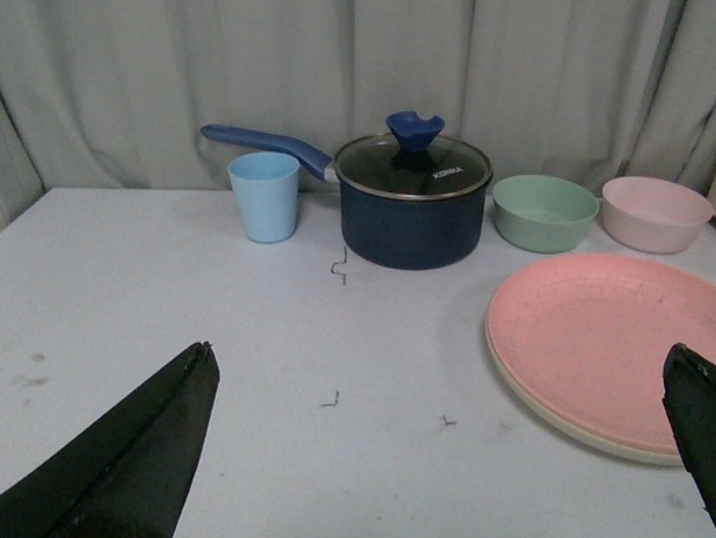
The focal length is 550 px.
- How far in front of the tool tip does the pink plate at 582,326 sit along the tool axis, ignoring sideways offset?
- Looking down the gripper's axis, the fingertips are behind the pink plate at 582,326 by 30.2 cm.
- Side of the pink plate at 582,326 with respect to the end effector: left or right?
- In this image, the pink plate at 582,326 sits on the gripper's right.
